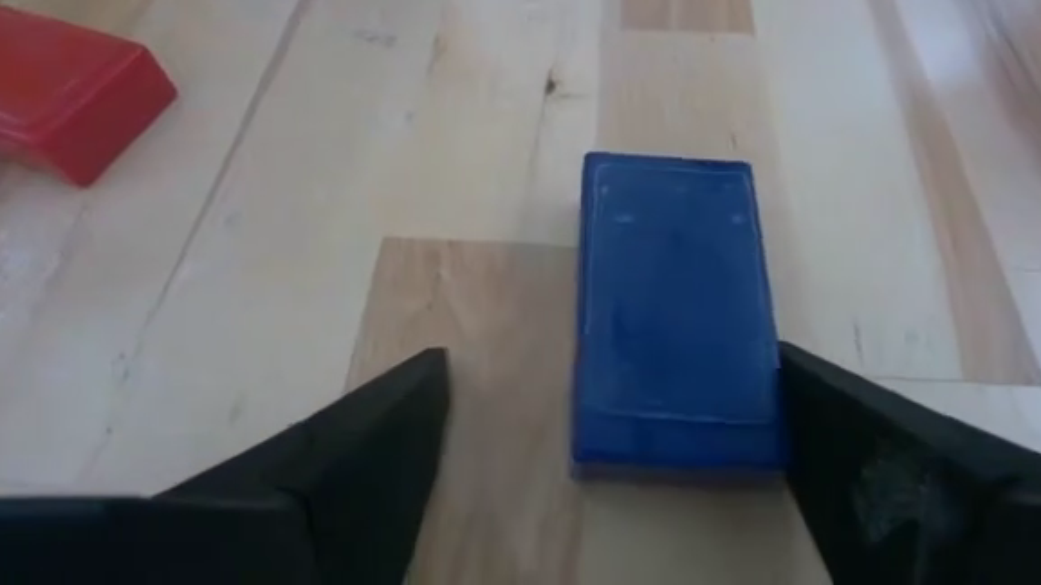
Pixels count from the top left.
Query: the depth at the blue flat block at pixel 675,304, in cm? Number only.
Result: 9.3
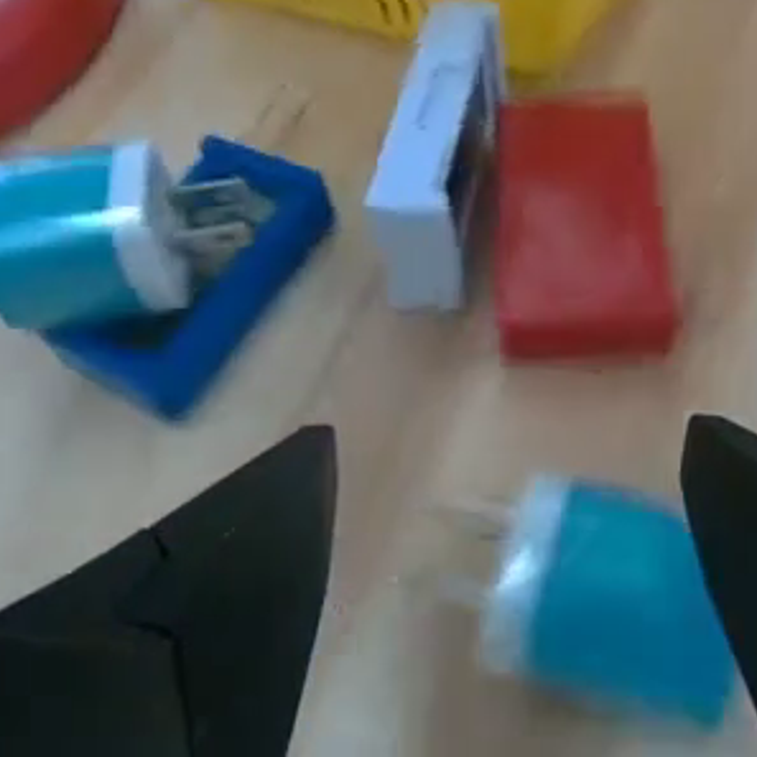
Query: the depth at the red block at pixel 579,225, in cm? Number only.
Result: 17.3
